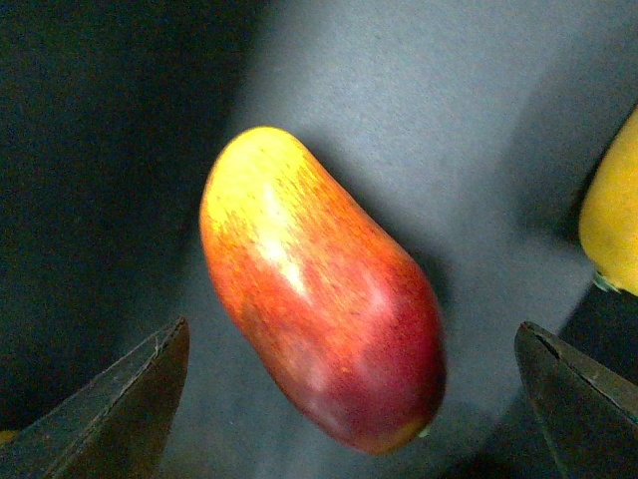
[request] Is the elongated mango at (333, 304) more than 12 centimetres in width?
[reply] No.
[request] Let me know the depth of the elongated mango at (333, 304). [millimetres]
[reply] About 113 millimetres from the camera.
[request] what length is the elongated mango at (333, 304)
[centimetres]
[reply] Looks like 10.4 centimetres.
